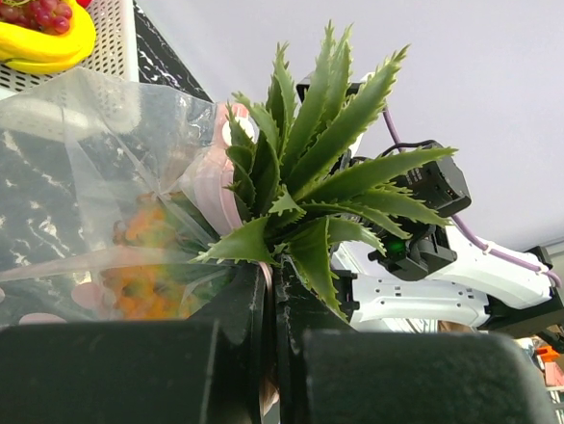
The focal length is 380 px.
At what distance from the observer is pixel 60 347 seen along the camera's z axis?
0.033 m

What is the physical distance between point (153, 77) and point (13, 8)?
23.2 centimetres

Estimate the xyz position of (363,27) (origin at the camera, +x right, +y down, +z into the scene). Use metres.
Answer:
(0.139, -0.315, 0.639)

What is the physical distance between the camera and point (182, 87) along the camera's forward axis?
0.696 metres

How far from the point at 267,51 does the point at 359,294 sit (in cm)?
48.0

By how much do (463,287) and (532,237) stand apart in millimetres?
336

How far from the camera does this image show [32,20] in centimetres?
44.7

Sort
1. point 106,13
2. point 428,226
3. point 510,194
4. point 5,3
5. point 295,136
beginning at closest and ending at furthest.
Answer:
point 295,136, point 428,226, point 5,3, point 106,13, point 510,194

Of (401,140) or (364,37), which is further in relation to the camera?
(401,140)

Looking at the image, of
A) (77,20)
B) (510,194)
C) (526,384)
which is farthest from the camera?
(510,194)

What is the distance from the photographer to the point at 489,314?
1.692 feet

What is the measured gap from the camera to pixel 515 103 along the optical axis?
2.022 ft

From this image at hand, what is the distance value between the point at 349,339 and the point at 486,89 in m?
0.701

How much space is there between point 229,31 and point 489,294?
628 millimetres

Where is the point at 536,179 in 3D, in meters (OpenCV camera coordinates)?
(0.463, -0.059, 0.682)

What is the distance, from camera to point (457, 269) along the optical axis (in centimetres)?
42.8

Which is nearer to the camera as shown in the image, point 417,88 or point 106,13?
point 106,13

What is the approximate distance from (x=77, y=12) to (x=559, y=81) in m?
0.703

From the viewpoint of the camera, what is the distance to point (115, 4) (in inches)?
20.35

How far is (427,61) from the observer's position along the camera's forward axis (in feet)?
2.062

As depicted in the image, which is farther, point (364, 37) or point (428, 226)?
point (364, 37)

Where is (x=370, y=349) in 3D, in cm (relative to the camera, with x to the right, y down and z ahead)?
(0.9, 1.5, 4.0)

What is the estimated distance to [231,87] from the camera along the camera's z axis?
77.6 cm
